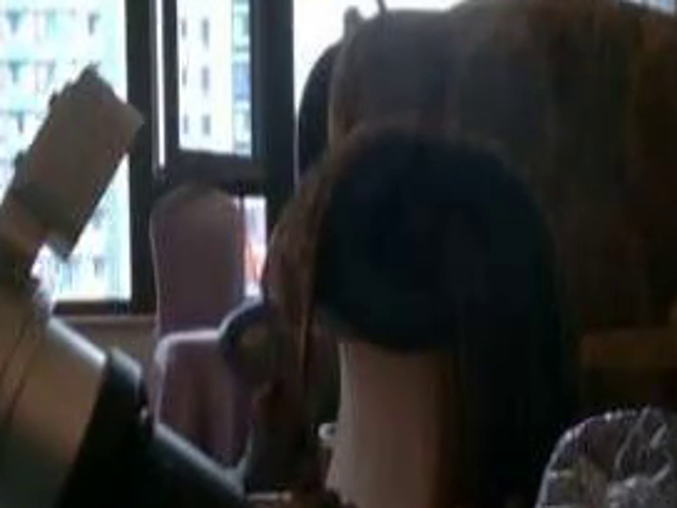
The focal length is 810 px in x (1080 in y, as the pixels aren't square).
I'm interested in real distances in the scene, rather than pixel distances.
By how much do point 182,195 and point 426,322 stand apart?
2.547 m

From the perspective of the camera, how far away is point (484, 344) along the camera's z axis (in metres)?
1.021

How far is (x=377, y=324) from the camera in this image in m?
1.039

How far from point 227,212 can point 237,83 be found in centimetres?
55.6

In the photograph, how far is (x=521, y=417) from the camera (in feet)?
3.342

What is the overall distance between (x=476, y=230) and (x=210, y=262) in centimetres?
247.7

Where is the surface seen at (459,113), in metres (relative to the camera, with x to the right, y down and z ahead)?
(0.241, -0.204, 1.655)

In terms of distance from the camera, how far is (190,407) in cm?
297.9

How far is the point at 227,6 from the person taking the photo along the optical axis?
12.479 ft

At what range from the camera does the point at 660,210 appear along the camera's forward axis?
1694 mm

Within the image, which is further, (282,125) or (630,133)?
(282,125)

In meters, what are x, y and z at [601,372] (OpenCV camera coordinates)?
(0.335, 0.114, 1.025)

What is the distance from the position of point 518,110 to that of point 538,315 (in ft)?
2.299

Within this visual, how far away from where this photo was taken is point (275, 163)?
372.5 cm

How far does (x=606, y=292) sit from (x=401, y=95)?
50.6 cm

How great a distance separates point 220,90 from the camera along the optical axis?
12.371ft

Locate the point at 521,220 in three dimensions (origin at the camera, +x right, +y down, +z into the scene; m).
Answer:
(0.229, -0.029, 1.024)

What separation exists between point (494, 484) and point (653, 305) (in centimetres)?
79.6

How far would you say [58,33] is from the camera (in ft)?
12.171
